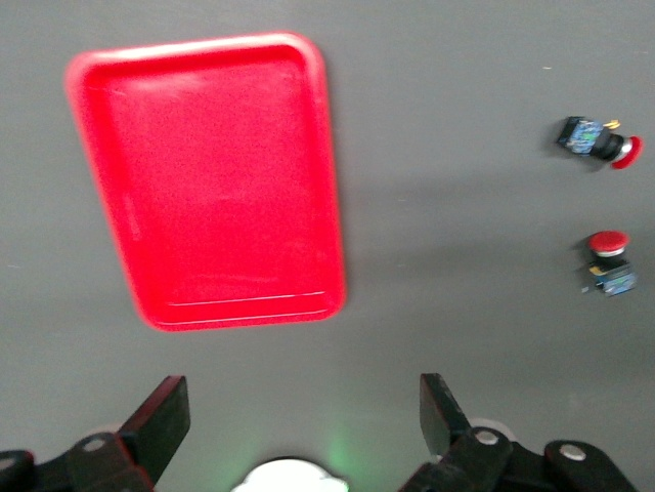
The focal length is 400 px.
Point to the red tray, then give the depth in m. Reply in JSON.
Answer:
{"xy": [215, 185], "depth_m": 0.479}

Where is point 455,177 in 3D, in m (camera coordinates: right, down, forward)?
(0.150, -0.087, 0.475)

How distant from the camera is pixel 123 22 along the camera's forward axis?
41.3cm

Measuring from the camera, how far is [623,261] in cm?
49.1

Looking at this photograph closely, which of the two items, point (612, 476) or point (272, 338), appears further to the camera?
point (272, 338)

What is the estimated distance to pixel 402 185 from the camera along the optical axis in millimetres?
478

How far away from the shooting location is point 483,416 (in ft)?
2.016

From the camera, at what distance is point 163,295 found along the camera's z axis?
1.747ft

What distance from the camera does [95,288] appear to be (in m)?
0.532

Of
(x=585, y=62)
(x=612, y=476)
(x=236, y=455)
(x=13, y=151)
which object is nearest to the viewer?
(x=612, y=476)

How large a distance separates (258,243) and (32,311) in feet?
1.105

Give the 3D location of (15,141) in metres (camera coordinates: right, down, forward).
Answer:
(-0.368, -0.127, 0.460)

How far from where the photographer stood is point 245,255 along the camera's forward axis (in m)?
0.514

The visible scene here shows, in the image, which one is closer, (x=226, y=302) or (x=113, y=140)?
(x=113, y=140)

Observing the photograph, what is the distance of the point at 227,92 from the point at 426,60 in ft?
0.723

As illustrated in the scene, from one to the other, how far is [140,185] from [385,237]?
0.307 meters

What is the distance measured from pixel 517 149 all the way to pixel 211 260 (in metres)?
0.401

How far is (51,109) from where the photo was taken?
446mm
